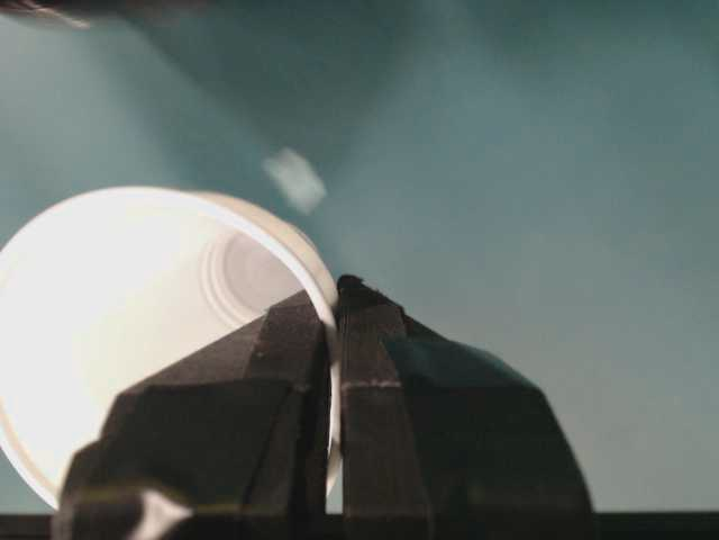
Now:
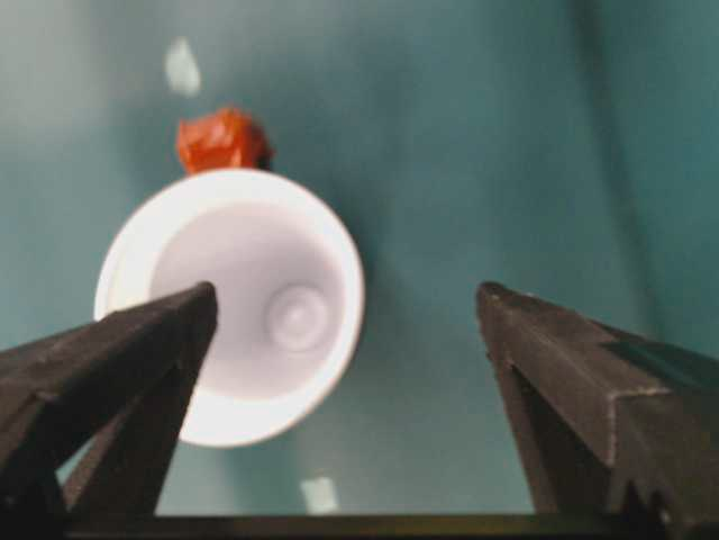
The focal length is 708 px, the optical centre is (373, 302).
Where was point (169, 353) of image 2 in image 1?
on the gripper
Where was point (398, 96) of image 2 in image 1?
out of view
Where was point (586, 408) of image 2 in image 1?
on the gripper
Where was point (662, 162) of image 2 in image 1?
out of view
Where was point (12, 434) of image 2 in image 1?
on the gripper
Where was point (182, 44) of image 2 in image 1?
out of view
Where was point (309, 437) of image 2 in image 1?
[279, 121]
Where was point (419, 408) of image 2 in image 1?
[399, 41]
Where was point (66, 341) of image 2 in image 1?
on the gripper
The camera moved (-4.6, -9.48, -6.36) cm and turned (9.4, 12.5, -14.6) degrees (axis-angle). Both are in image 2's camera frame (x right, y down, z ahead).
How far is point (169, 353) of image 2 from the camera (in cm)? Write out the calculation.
Match in image 1: it moves with the camera, so can't triangulate
Depth ≈ 9.9 cm
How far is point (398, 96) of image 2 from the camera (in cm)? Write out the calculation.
Match in image 1: out of view, so can't triangulate
Depth ≈ 28.1 cm
